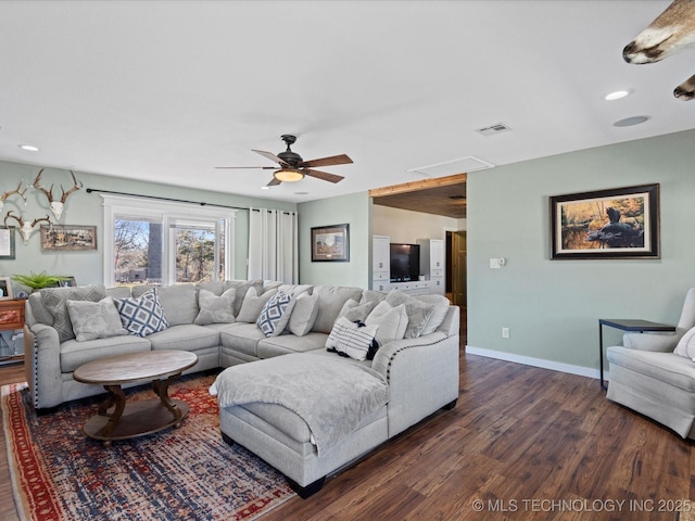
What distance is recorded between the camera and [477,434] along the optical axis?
2.60 meters

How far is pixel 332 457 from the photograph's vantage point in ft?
6.56

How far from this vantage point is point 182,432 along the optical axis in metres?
2.62

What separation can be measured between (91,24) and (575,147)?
4.20m

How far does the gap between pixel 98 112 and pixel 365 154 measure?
8.22 ft

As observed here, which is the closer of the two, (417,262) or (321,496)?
(321,496)

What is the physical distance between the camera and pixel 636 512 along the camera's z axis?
5.89ft

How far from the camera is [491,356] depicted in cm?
464

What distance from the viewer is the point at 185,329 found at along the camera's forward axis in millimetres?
4020

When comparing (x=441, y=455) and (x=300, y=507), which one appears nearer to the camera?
(x=300, y=507)

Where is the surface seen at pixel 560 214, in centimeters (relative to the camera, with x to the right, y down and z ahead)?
(240, -52, 406)

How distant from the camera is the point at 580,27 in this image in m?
1.85

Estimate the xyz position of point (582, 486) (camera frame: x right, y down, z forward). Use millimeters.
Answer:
(1302, 1254, 1999)

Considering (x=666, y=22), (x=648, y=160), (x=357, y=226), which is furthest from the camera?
(x=357, y=226)

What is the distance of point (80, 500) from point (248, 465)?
2.77 feet

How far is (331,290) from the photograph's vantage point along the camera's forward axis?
12.6 feet

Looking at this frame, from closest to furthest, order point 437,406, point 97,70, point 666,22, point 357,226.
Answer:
point 666,22
point 97,70
point 437,406
point 357,226

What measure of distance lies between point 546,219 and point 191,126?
3.89 metres

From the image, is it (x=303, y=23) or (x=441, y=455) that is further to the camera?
(x=441, y=455)

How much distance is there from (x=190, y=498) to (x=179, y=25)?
2.45 metres

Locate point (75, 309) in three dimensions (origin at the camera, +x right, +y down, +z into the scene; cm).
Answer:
(-257, 47, 341)

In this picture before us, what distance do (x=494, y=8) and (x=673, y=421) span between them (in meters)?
2.96

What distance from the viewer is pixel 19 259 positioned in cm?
447
